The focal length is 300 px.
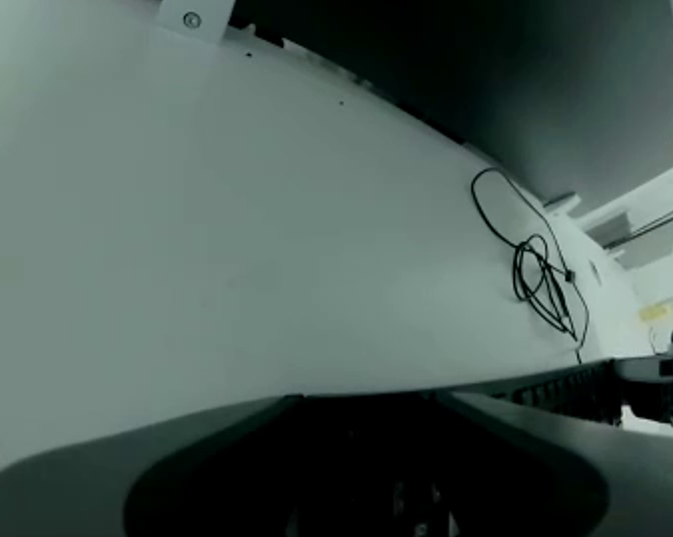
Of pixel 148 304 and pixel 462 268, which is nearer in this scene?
pixel 148 304

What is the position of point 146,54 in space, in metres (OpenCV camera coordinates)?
(-0.106, -0.113, 0.130)

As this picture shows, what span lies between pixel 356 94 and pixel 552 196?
0.386m

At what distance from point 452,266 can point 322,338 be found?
0.121 meters

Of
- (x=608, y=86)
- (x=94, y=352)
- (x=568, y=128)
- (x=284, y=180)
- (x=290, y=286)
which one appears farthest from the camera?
(x=568, y=128)

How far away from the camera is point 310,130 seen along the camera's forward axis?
178mm

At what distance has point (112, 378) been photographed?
0.083 m

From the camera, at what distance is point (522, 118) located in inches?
10.11

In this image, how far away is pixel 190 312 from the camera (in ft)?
0.345

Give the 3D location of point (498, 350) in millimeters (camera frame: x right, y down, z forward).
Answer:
(118, 62, 200)

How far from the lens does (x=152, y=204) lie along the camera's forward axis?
11.0cm

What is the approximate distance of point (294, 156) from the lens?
162mm

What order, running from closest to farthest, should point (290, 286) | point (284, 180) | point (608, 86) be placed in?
1. point (290, 286)
2. point (284, 180)
3. point (608, 86)

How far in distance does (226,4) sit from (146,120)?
0.311 feet

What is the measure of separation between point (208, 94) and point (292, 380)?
149 millimetres

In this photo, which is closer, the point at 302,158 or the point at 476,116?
the point at 302,158

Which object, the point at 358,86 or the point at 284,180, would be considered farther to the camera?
the point at 358,86

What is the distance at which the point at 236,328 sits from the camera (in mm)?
112

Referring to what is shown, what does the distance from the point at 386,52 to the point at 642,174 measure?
0.505 metres

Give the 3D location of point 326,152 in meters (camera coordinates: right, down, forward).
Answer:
(-0.007, -0.071, 0.177)

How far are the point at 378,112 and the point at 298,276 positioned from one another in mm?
174

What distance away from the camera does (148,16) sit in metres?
0.137

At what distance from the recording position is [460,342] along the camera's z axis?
180 mm
